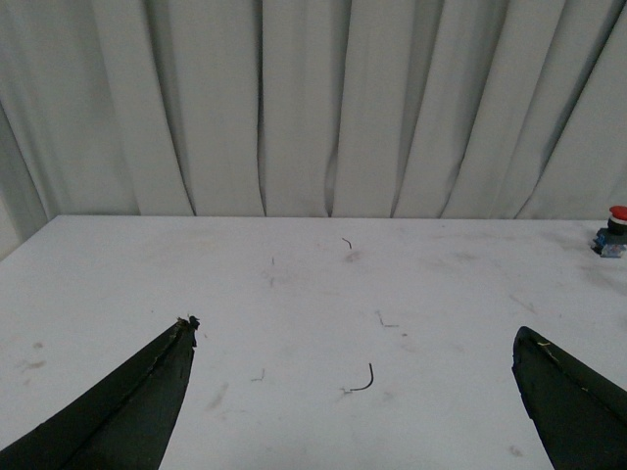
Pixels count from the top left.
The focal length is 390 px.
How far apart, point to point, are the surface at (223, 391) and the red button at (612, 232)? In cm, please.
60.1 centimeters
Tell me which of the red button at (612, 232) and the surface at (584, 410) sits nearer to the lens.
the surface at (584, 410)
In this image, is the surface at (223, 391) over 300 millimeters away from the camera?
yes
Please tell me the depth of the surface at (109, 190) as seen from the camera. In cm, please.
65.4 centimeters
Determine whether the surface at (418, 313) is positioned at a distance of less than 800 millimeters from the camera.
yes
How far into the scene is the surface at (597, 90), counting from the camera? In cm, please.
55.6 centimeters
